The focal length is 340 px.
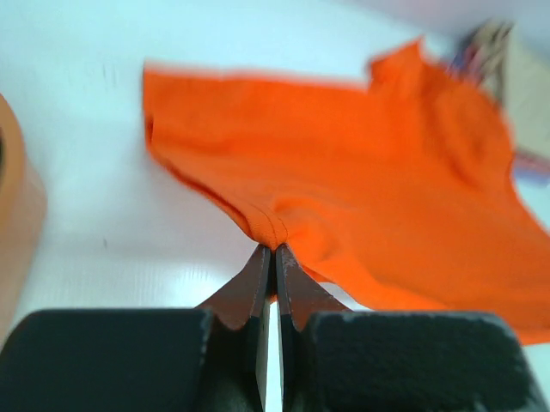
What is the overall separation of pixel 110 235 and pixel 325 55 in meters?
0.41

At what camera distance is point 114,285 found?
371 mm

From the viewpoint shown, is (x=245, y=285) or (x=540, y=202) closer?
(x=245, y=285)

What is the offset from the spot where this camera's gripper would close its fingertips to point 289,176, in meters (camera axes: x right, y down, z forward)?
(0.019, -0.060, 0.227)

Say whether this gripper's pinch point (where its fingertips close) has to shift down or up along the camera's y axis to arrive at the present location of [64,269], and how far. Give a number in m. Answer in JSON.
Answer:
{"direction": "down", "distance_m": 0.041}

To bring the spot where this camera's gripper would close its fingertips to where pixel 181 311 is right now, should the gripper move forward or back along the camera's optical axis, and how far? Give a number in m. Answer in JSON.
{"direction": "back", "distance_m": 0.117}

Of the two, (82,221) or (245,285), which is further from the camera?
(82,221)

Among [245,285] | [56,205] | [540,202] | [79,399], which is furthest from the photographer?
[540,202]

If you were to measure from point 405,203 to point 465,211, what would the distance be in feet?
0.34

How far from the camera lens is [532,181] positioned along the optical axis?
0.65 m

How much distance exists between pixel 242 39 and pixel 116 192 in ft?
0.90

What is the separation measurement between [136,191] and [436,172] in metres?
0.41

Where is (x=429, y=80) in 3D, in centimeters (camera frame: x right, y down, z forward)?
(24.6, -21.3, 51.8)

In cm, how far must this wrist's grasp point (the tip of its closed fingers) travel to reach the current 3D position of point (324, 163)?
28.5

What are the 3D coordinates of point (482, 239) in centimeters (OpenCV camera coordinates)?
(29.0, 3.3, 45.6)

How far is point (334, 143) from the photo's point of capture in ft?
1.41

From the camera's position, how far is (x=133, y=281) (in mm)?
378

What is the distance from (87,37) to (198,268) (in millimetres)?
307

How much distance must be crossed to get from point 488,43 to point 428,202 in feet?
1.17

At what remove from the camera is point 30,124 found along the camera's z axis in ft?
1.18

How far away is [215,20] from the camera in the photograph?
456 millimetres

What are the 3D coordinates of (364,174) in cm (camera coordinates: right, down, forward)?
(11.8, -5.2, 43.2)

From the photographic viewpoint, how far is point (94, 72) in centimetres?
39.0

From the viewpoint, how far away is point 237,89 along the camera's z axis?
409 millimetres

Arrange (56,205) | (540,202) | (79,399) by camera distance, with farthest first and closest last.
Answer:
(540,202)
(56,205)
(79,399)

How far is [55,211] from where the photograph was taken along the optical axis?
362 mm

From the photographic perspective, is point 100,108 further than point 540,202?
No
